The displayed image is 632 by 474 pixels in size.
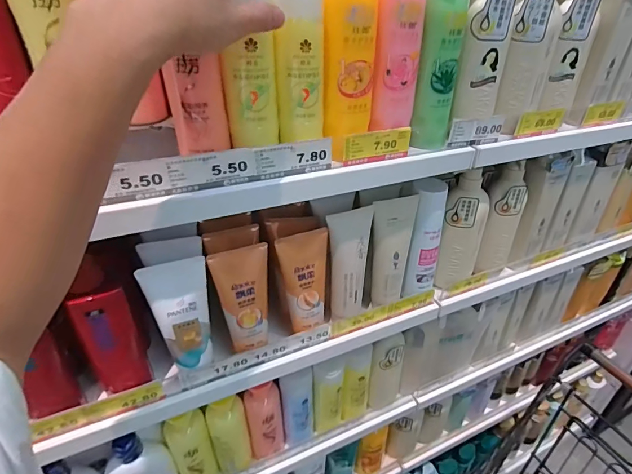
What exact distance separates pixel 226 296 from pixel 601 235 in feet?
2.693

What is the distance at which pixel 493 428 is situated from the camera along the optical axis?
1.221m

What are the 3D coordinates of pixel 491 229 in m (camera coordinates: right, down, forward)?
(0.317, -0.015, 0.666)

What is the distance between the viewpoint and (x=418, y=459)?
3.574 feet

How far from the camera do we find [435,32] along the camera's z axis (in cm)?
42.0

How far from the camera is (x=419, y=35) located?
411mm

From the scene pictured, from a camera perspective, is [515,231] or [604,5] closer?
[604,5]

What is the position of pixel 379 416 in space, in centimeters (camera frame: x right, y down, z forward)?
(14.4, 39.2, 85.5)

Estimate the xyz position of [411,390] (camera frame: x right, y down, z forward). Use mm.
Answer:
(217, 342, 863)

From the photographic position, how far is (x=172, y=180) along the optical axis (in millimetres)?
399

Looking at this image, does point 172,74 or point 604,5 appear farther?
point 604,5

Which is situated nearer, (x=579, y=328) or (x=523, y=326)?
(x=523, y=326)

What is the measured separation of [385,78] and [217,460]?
2.281ft

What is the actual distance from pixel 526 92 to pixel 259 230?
0.426 metres

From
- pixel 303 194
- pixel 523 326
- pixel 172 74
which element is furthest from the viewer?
pixel 523 326

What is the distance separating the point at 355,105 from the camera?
1.400 ft

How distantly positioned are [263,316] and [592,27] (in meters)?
0.618

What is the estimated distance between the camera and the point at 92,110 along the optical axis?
25.1 centimetres

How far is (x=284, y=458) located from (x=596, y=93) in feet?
2.818

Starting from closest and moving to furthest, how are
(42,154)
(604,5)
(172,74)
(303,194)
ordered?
(42,154) < (172,74) < (303,194) < (604,5)

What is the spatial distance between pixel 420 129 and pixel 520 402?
1061 mm

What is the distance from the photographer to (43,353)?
0.521m

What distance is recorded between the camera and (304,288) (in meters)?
0.566
